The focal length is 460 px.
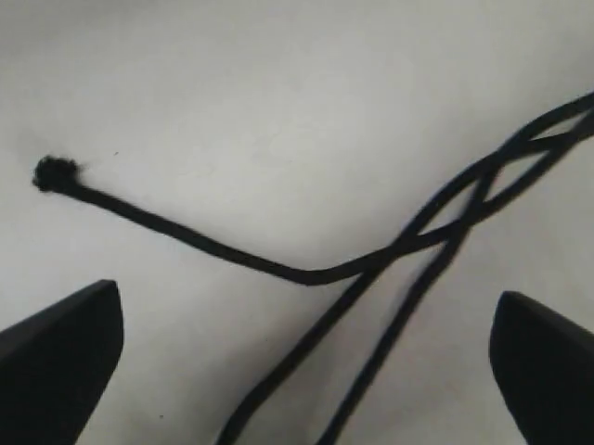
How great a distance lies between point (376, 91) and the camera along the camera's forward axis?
228 mm

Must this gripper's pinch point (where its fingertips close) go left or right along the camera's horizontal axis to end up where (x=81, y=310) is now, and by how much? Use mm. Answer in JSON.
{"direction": "left", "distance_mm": 48}

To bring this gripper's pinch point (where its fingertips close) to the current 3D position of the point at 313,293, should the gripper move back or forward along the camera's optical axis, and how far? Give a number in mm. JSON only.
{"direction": "forward", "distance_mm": 96}

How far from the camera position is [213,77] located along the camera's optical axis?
0.734 ft

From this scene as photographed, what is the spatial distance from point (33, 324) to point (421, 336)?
0.173 metres

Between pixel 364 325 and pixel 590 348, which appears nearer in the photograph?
pixel 590 348

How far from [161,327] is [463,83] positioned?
18.8 cm

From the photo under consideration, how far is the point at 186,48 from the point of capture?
225mm

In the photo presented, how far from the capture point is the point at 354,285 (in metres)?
0.217

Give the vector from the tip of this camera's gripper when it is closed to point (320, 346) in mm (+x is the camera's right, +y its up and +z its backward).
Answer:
(10, -33, -94)

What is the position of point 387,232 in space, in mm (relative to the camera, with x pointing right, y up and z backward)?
(44, -14, -221)

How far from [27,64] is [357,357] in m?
0.209

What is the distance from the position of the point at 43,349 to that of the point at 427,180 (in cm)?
18.2

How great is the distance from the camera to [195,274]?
21.4cm

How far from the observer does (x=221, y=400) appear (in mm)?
210

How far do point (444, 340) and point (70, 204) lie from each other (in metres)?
0.186

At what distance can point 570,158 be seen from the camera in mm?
231

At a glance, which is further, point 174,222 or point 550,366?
point 174,222

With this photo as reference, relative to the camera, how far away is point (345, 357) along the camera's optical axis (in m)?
0.214

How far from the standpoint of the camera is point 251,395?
0.211 metres

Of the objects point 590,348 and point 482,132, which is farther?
point 482,132

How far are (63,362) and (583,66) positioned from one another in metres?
0.262

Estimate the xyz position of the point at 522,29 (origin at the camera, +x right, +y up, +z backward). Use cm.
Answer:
(11.6, 8.9, -23.7)

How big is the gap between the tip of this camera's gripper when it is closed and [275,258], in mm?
98

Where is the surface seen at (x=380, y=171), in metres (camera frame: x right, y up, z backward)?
(0.042, 0.016, -0.224)
